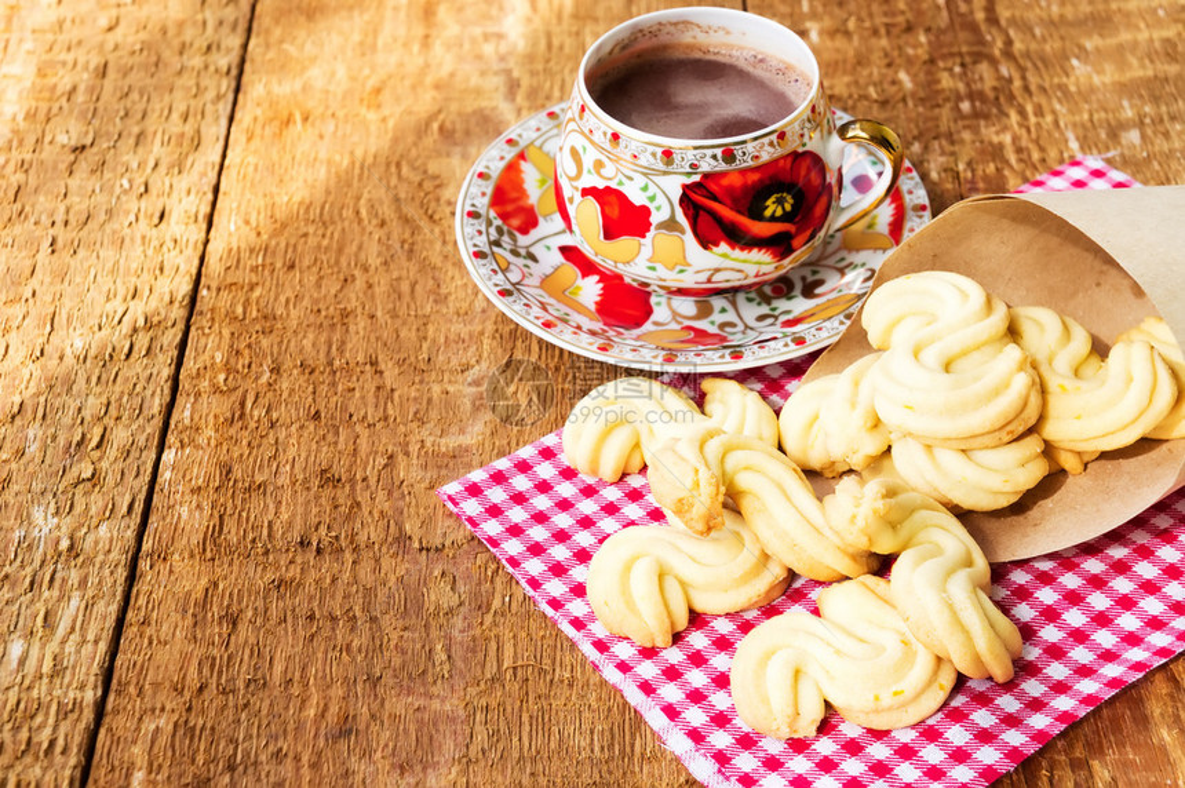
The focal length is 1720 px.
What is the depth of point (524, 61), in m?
0.66
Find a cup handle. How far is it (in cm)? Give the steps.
Position in the image: (883, 153)
Edge pixels: (857, 221), (878, 123)
Span in pixels = √((878 - 857)² + (221 - 123)²) = 100 px
Actual span ≈ 3.1 cm
Depth = focal length × actual span / span in pixels = 1720 × 3.1 / 100 = 53.3 cm
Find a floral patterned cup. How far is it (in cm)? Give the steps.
Position in the image: (710, 178)
Edge pixels: (555, 181), (903, 159)
Span in pixels = √((903 - 555)² + (181 - 159)²) = 349 px
Actual span ≈ 10.5 cm
Depth = focal length × actual span / span in pixels = 1720 × 10.5 / 349 = 51.7 cm
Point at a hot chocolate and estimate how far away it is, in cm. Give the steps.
Position in the image: (699, 88)
Edge pixels: (589, 88), (809, 91)
Span in pixels = √((809 - 589)² + (91 - 88)²) = 220 px
Actual span ≈ 7.0 cm
Depth = focal length × actual span / span in pixels = 1720 × 7.0 / 220 = 54.7 cm
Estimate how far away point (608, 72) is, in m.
0.54
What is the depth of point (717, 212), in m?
0.51
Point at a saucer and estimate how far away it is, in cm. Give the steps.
Position in the image: (646, 318)
Edge pixels: (460, 248), (866, 294)
Span in pixels = √((866 - 460)² + (294 - 248)²) = 409 px
Actual span ≈ 12.9 cm
Depth = focal length × actual span / span in pixels = 1720 × 12.9 / 409 = 54.2 cm
